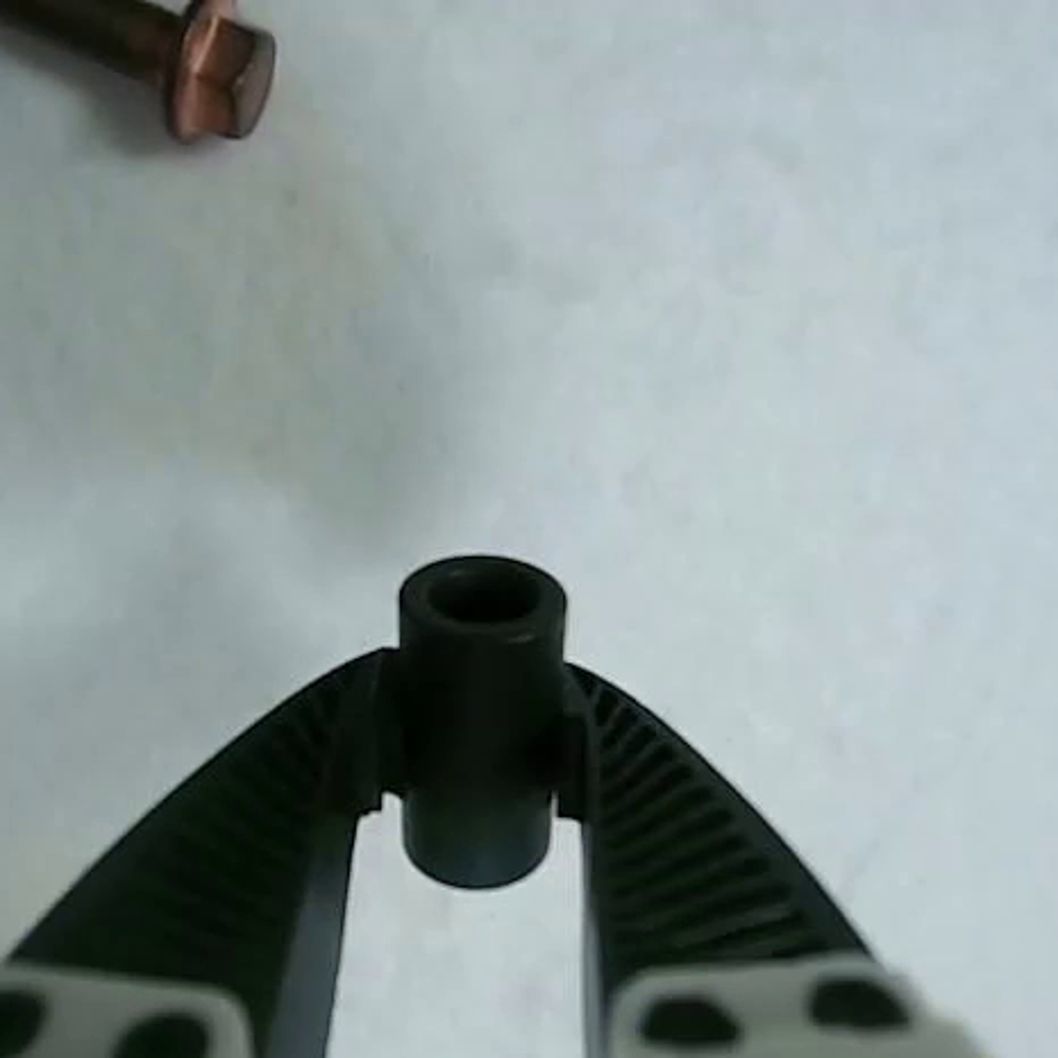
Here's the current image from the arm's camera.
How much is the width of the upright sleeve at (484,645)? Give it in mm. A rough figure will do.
20 mm
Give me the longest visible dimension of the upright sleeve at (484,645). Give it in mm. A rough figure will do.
42 mm
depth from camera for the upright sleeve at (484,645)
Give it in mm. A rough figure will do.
111 mm
